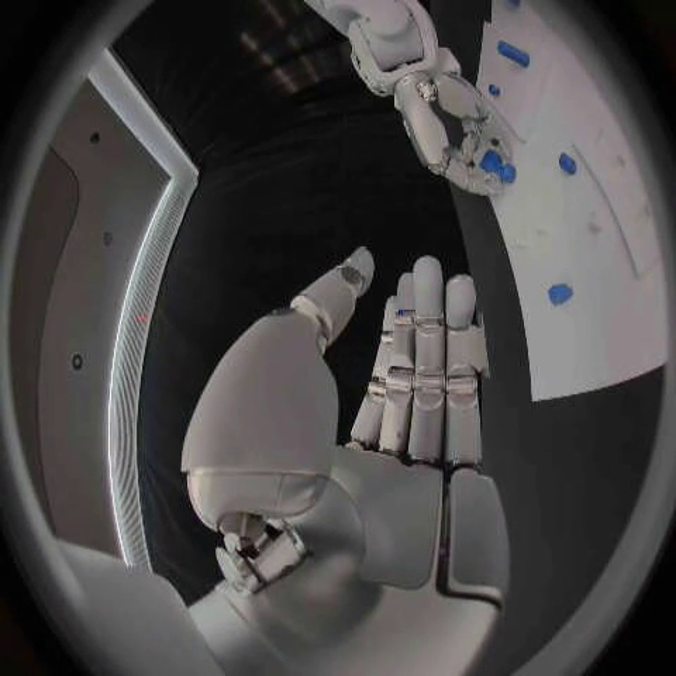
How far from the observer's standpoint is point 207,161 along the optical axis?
143.2 cm

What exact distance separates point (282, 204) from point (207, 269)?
0.573 m

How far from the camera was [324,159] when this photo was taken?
3.065 feet

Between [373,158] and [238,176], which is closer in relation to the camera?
[373,158]

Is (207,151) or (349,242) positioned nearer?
(349,242)

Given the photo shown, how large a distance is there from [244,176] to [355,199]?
98.4 cm

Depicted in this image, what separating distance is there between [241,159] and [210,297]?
1.091m

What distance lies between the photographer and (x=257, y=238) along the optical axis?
93.2 centimetres

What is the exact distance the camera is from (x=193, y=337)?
90.9 centimetres

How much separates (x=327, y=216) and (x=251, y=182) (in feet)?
2.485

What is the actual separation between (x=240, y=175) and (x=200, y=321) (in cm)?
98.4

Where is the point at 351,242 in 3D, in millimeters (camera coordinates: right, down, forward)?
(42, -313, 748)

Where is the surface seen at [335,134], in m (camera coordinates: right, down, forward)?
(-0.034, -1.058, 0.976)

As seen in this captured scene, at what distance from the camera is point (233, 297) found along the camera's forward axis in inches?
34.86

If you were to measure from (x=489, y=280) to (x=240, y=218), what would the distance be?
4.204 feet

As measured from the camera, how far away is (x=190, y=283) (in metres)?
1.022

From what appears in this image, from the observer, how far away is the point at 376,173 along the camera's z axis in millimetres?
810

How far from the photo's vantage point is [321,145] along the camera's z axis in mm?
979

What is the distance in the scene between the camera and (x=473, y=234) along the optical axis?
0.329 metres

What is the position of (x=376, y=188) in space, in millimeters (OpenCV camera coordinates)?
(166, -563, 786)

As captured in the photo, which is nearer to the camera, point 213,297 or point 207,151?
point 213,297
